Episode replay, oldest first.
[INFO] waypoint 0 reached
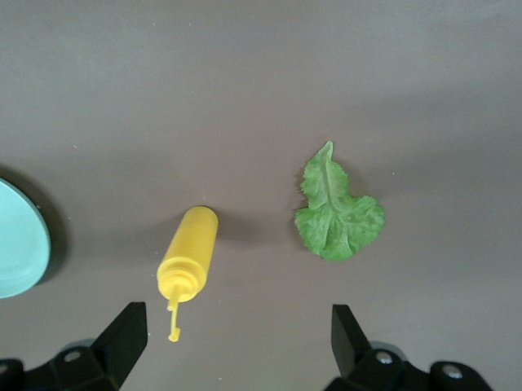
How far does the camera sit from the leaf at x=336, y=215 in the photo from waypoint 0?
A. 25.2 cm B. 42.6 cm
B
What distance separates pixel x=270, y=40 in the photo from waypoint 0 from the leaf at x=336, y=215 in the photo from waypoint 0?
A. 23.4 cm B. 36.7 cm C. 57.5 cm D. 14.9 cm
A
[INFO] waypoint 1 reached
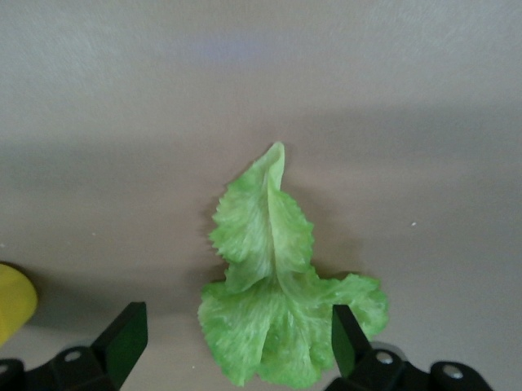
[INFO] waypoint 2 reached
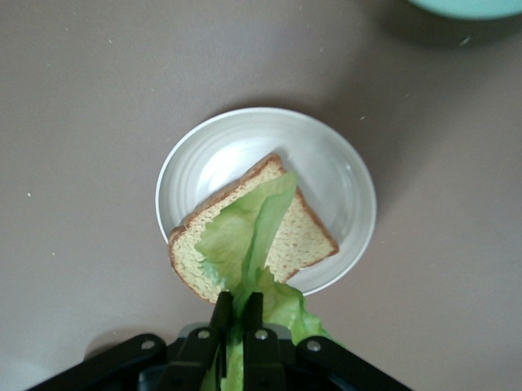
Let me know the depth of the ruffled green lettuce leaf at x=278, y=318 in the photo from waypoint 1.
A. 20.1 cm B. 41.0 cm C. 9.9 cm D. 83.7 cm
A
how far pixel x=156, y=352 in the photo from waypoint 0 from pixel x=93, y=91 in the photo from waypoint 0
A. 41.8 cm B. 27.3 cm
A
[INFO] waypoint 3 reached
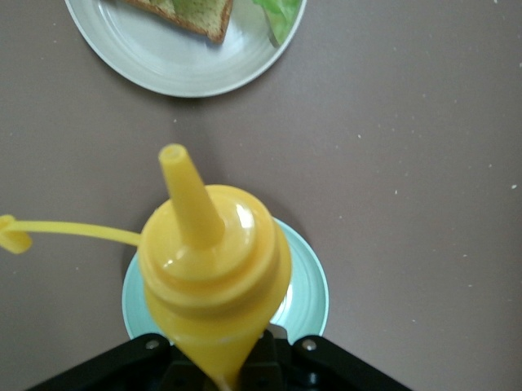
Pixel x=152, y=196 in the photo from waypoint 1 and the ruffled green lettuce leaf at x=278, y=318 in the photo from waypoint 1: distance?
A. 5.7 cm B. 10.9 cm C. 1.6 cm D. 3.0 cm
B
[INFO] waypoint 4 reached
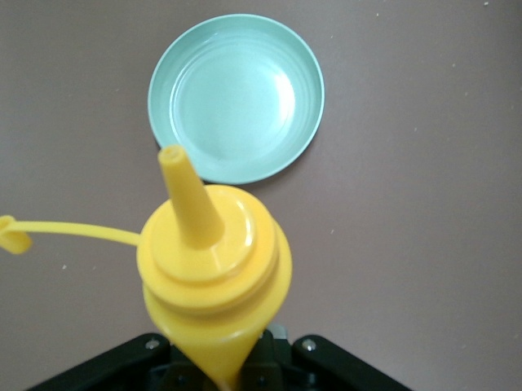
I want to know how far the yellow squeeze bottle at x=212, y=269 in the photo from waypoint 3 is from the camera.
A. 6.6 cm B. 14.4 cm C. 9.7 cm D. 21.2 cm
C
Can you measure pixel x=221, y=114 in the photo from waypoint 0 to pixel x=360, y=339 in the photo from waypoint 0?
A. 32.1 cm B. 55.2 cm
A
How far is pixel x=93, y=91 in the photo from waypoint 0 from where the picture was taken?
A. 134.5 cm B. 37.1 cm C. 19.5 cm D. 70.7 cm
B
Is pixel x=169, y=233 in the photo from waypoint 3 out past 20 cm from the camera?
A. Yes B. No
B
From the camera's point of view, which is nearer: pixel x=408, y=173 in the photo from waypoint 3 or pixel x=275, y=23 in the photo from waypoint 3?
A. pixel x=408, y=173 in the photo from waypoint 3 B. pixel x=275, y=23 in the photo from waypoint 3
B
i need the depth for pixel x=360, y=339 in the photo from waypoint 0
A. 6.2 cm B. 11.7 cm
B
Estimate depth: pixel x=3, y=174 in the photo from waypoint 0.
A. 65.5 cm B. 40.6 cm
B
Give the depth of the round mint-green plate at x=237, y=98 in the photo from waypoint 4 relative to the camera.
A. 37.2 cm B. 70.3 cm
A
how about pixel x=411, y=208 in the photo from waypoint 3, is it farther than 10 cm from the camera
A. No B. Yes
B
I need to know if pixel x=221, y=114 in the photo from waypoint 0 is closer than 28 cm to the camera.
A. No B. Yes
A
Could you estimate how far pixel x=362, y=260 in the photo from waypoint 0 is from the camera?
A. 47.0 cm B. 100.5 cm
A
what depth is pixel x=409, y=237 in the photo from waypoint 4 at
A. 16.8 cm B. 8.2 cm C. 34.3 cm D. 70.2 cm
C
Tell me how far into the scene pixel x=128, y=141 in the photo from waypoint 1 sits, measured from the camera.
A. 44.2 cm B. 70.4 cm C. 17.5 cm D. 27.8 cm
C
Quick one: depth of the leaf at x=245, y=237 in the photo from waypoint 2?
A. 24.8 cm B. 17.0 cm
B
